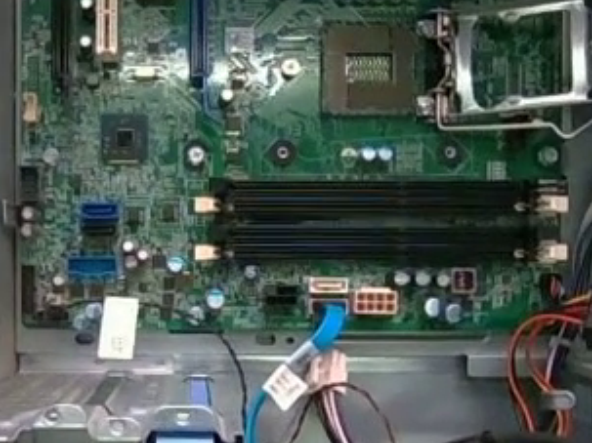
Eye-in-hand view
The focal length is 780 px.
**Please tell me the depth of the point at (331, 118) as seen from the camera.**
Around 14 in.

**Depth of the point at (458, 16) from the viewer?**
Depth: 14 in.

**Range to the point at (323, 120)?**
About 14 in from the camera.

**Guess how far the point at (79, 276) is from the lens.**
Estimated at 13 in.

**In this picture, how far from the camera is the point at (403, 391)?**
Roughly 15 in from the viewpoint.

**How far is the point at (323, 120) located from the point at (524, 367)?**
Just about 6 in.

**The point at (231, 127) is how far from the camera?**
Looks like 14 in.

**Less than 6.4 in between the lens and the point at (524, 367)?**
no

